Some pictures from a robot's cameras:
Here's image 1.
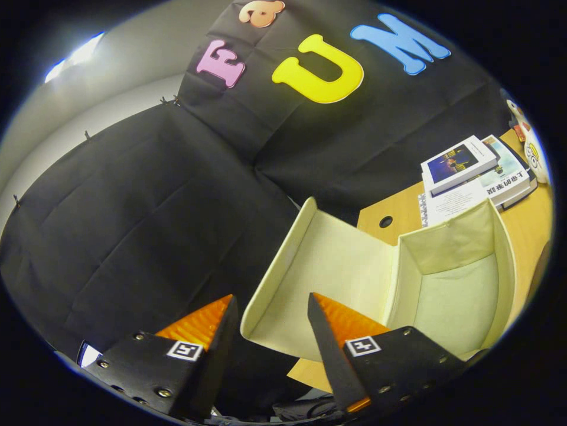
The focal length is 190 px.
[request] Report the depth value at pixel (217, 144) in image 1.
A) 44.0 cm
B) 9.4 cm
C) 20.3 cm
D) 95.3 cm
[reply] D
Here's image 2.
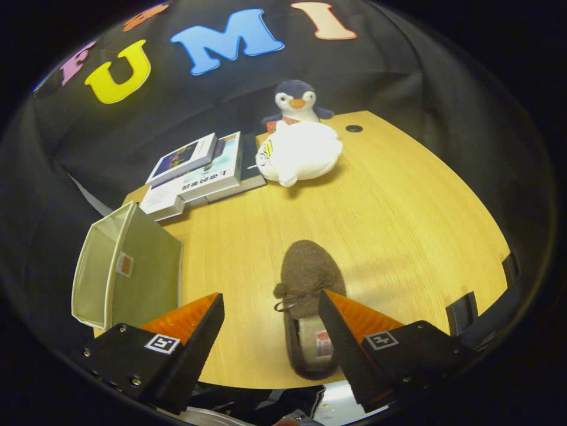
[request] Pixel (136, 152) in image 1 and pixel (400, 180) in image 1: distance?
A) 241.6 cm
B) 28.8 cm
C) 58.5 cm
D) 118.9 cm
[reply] D
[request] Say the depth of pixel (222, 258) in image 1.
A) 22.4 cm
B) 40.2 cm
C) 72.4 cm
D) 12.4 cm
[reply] C
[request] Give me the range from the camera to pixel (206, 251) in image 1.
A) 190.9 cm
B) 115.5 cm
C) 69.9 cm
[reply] C
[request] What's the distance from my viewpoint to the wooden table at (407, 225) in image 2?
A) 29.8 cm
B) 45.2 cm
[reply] A
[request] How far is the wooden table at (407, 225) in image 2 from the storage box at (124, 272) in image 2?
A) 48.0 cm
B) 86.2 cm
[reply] A
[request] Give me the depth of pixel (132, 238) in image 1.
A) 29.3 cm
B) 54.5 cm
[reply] B
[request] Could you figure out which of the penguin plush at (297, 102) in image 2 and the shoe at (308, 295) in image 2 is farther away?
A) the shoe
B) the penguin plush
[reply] B
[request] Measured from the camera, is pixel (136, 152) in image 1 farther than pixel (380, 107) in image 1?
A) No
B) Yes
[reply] B
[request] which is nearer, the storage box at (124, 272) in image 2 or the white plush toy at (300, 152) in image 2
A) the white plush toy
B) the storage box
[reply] B
